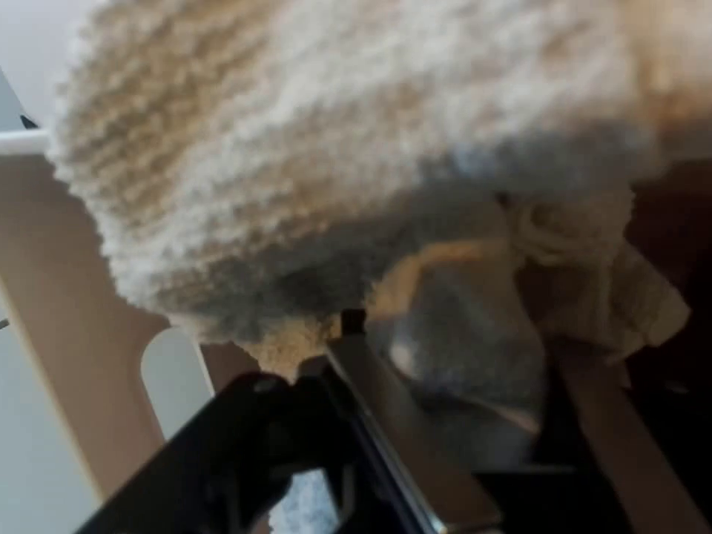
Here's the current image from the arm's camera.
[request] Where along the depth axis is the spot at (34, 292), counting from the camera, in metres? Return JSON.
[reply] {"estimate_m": 0.186}
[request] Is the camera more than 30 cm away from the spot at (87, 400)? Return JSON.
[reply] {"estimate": false}
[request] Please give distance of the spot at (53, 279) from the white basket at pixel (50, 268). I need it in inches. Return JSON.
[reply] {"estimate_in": 0.2}
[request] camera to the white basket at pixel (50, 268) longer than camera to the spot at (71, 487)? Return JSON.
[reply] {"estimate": false}
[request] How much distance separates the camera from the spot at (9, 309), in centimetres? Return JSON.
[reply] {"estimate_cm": 18.1}
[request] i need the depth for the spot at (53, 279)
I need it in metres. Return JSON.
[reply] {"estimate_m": 0.190}
